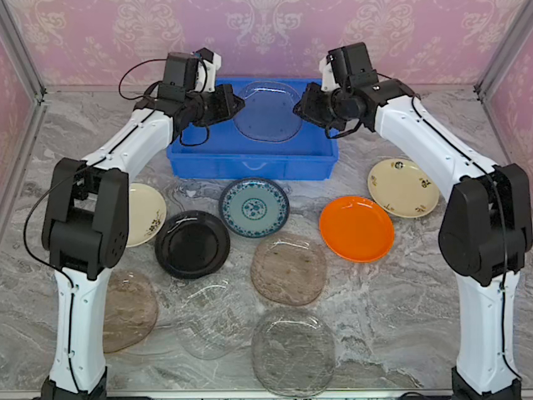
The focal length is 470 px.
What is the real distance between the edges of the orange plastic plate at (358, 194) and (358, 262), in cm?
13.5
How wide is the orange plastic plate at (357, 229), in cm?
15.1
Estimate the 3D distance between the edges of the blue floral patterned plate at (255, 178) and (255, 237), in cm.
13.4
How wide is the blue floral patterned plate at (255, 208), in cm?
14.5
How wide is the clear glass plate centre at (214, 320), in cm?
14.3
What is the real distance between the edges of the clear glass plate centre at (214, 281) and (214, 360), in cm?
13.6
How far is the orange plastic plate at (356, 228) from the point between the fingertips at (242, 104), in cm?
34.9
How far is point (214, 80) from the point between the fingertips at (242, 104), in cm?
10.5
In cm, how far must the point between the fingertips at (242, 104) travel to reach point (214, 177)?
18.4
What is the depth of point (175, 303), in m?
0.880
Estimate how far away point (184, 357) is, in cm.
82.1
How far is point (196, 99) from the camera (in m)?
0.865
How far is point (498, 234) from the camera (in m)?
0.562
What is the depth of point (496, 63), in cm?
118.2
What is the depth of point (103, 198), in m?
0.569
